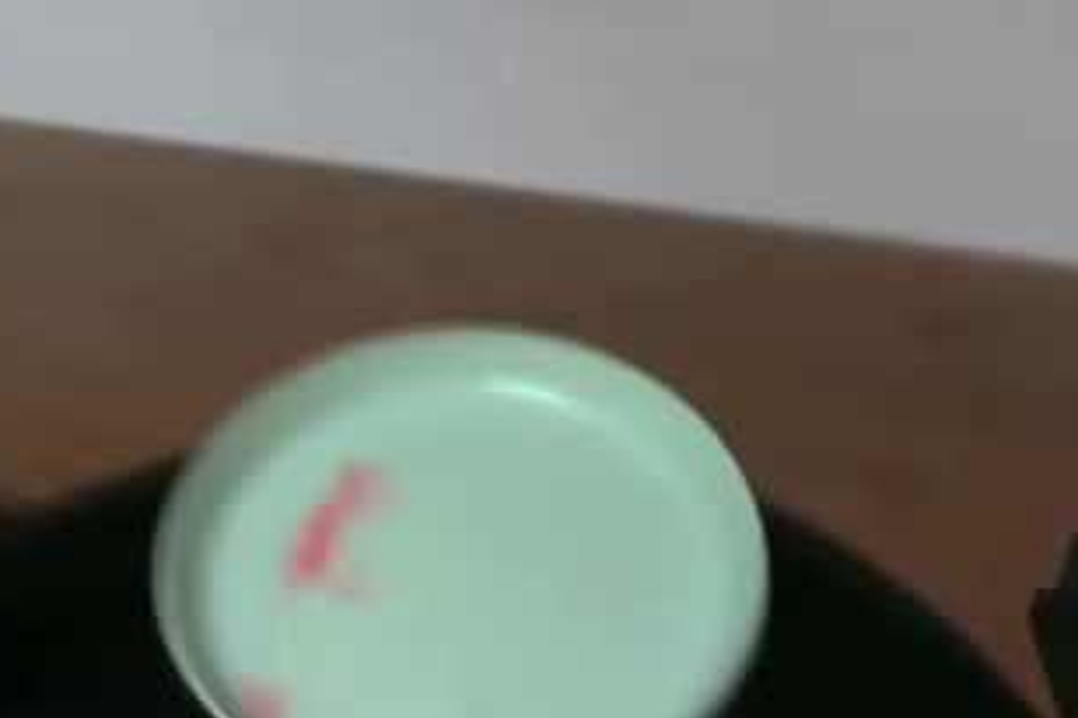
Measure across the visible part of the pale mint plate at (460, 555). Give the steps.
Real span ≈ 18.8 cm
Edges: (155, 574), (764, 574)
Span in the image = 764 − 155 = 609 px
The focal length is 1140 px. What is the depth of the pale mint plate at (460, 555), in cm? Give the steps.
Distance = focal length × real span / span in the image = 1140 × 18.8 / 609 = 35.2 cm
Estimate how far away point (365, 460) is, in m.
0.407
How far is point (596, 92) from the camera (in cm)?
62.9
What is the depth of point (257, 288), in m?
0.573
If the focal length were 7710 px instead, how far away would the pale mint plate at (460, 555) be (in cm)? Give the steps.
Distance = focal length × real span / span in the image = 7710 × 18.8 / 609 = 238.0 cm
